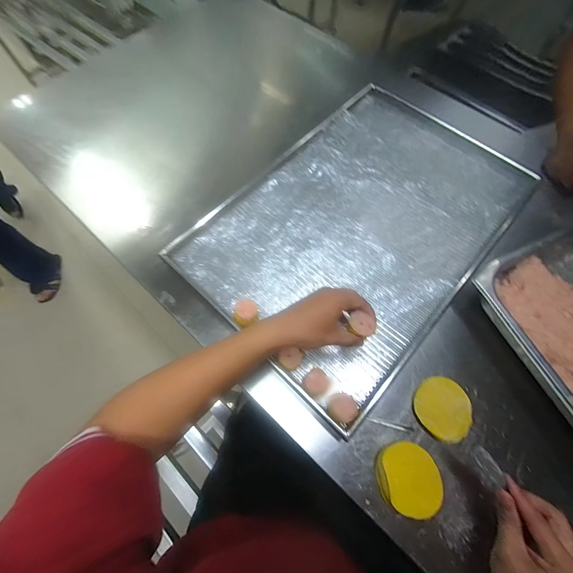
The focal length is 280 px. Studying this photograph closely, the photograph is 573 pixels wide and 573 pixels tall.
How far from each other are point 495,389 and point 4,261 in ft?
5.737

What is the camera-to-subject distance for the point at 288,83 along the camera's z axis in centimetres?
157.9

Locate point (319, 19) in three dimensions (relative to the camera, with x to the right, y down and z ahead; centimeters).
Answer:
(23.4, -191.1, 198.5)

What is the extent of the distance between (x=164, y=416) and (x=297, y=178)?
46.4 cm

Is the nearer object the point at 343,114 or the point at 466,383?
the point at 466,383

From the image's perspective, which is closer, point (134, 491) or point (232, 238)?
point (134, 491)

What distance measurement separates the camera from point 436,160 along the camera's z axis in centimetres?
56.8

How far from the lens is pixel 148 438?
28.1 cm

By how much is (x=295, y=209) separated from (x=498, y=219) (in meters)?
0.372

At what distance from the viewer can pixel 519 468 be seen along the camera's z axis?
393 mm

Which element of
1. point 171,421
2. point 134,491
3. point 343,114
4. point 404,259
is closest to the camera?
point 134,491

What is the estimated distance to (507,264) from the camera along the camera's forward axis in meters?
0.444

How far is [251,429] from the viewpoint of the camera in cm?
40.8

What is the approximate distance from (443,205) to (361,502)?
51.6 cm

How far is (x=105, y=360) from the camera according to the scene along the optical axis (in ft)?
5.357

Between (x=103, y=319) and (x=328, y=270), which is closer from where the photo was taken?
(x=328, y=270)

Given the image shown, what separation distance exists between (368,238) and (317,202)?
4.76 inches

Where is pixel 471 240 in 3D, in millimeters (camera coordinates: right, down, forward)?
(334, -83, 500)

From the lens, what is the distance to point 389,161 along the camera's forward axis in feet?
1.874

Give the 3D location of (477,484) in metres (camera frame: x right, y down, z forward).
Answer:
(0.261, 0.270, 0.378)

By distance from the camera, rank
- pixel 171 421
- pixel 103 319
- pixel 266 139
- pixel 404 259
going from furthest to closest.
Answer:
pixel 266 139 > pixel 103 319 > pixel 404 259 > pixel 171 421

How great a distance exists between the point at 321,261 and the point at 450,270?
0.721 feet

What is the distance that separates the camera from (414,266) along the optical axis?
0.490 metres
